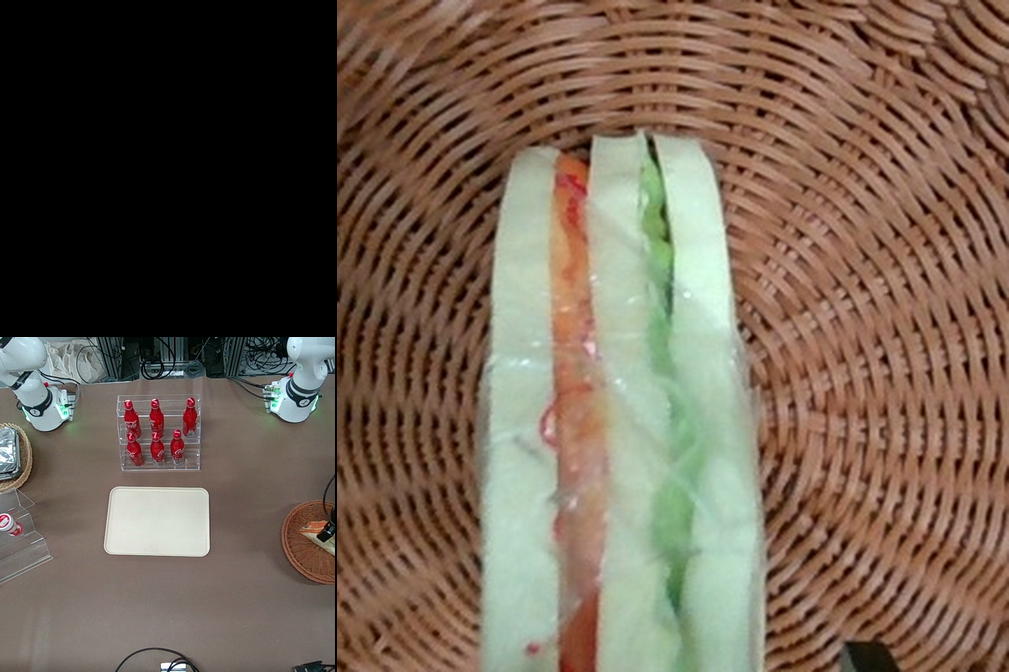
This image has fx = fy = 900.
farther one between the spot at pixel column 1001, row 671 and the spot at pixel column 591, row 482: The spot at pixel column 1001, row 671.
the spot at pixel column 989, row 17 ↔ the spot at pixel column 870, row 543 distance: 130 mm.
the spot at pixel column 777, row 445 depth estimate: 235 mm.
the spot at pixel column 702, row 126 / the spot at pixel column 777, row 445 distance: 84 mm.
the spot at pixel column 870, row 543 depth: 236 mm.
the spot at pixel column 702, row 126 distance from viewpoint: 231 mm.
